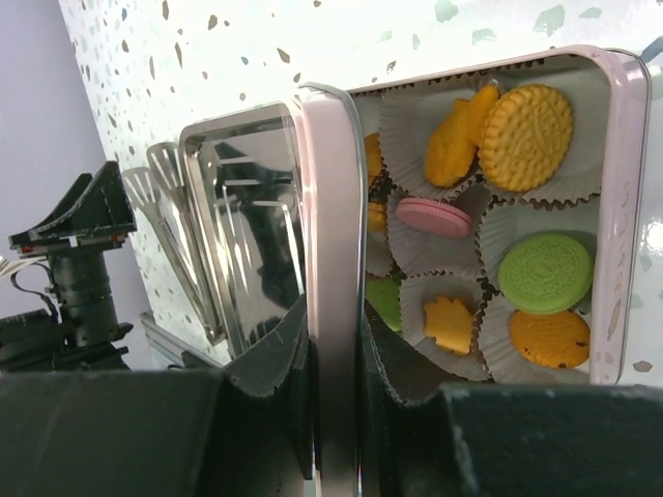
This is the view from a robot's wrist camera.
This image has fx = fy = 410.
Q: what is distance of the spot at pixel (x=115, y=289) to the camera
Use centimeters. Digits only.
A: 79.1
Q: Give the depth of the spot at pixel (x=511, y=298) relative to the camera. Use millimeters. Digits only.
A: 203
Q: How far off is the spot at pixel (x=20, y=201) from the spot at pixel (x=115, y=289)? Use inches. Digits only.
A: 8.6
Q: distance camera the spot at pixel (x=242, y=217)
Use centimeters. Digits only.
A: 43.7
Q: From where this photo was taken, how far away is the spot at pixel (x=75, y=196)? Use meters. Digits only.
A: 0.517
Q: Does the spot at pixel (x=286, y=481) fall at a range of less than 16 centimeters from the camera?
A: yes
